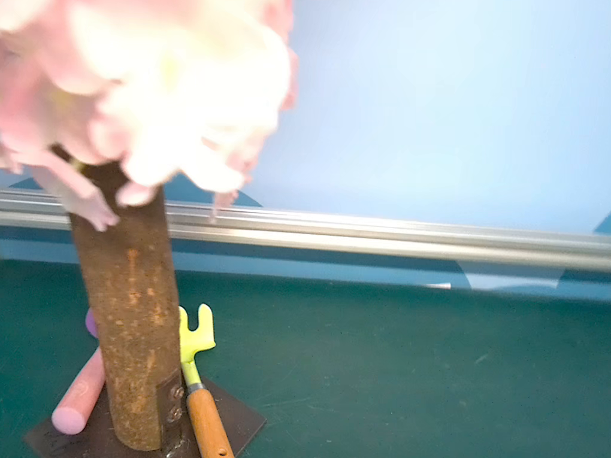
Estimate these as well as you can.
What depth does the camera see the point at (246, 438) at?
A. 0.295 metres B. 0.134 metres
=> A
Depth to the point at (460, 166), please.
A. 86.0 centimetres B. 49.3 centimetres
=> B
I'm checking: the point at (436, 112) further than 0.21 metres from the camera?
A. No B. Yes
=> B
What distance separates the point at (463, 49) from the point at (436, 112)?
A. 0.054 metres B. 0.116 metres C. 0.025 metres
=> A
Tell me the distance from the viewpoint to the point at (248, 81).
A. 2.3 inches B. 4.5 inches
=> B
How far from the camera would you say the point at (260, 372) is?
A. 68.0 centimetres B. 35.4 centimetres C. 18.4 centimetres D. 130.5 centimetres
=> B
